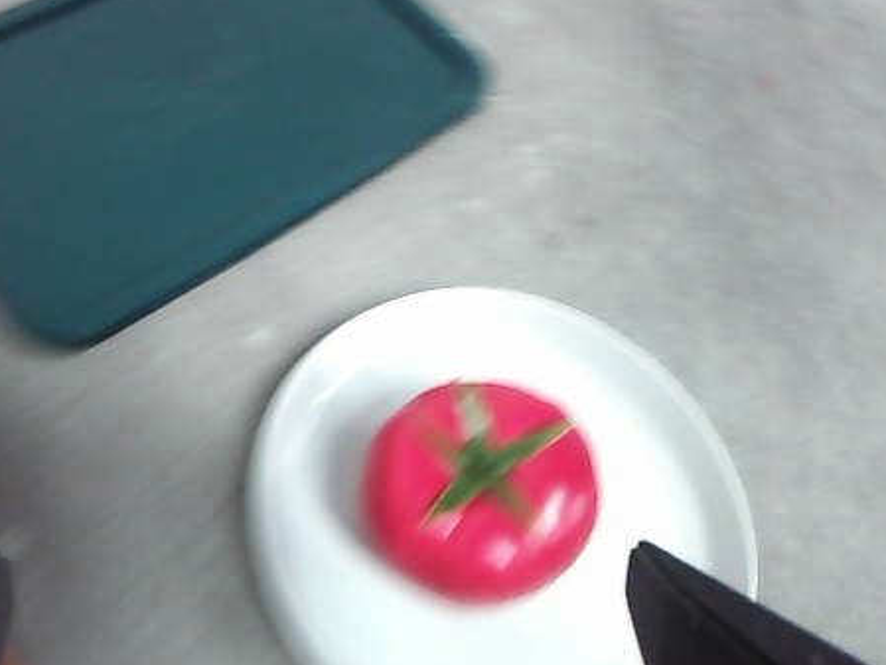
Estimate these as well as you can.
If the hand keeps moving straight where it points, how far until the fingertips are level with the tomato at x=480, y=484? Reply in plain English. The axial distance from the jaws to the tomato at x=480, y=484 is 151 mm.
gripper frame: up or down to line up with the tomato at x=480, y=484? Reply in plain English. In the gripper's frame, pointing straight at the tomato at x=480, y=484 requires the gripper to move down.
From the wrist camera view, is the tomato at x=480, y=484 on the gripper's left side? no
